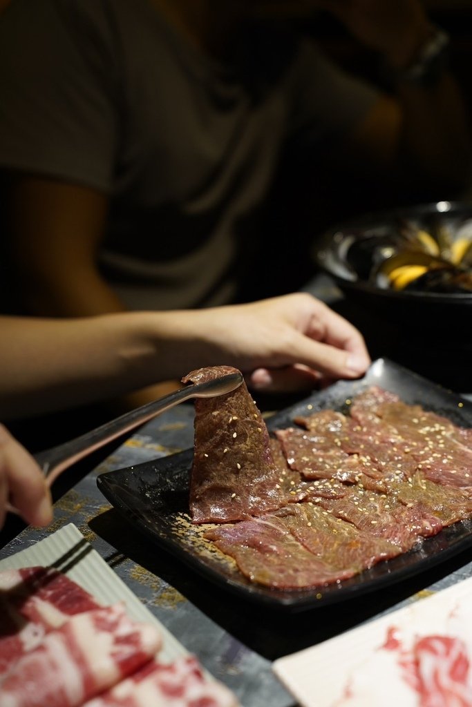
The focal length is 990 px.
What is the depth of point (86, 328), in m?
0.746
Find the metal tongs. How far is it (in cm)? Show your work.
Position in the image: (126, 424)
Endpoints: (40, 465), (240, 373)
Size in pixels = √((240 − 40)² + (465 − 373)²) = 220 px
True size ≈ 12.5 cm
Depth = focal length × true size / size in pixels = 990 × 12.5 / 220 = 56.2 cm
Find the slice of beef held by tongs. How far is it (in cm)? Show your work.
Position in the image: (230, 456)
Endpoints: (220, 365), (238, 520)
Size in pixels = √((238 − 220)² + (520 − 365)²) = 156 px
True size ≈ 9.8 cm
Depth = focal length × true size / size in pixels = 990 × 9.8 / 156 = 62.2 cm
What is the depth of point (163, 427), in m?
0.725
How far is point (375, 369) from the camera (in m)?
0.765
